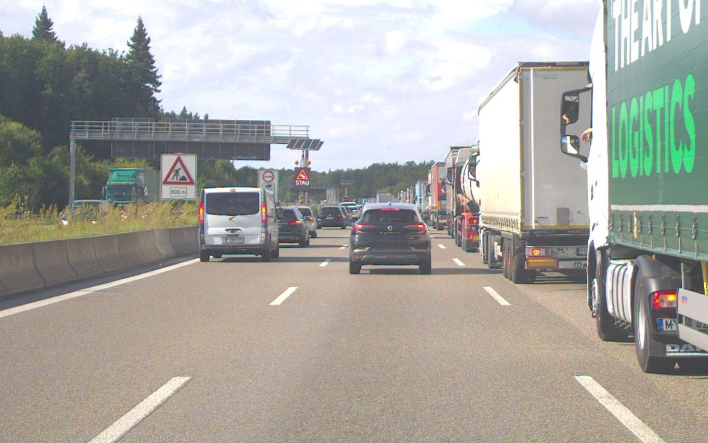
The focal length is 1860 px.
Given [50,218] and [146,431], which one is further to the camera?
[50,218]

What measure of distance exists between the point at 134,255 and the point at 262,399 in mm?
30688

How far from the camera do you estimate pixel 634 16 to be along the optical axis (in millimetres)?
18394

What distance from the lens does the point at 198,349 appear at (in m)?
19.6

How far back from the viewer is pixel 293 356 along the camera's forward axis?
61.7 feet

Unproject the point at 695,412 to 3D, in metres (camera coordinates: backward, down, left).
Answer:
(-13.63, 1.39, -2.51)

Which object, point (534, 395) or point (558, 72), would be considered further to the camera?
point (558, 72)

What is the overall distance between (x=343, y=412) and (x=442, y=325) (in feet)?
32.3

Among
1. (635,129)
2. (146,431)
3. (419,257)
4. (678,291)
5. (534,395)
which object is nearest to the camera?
(146,431)

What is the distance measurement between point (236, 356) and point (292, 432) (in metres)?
6.26

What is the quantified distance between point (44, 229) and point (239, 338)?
16.2m

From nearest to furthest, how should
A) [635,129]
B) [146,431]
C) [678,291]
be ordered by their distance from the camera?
[146,431] < [678,291] < [635,129]

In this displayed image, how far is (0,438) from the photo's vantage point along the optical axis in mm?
12372

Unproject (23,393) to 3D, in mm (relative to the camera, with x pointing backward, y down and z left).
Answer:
(-15157, 1380, 2669)

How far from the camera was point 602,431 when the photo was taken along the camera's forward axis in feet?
41.6

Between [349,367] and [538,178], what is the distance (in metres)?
15.1

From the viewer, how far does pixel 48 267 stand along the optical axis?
34.9 m

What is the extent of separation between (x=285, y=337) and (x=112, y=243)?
21.6m

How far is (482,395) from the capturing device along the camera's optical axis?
1501 cm

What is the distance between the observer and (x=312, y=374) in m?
16.9

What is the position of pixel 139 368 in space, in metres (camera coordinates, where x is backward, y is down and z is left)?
(-17.53, 1.36, 2.01)

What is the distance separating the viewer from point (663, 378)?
16.5 m

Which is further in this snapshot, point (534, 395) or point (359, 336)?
point (359, 336)
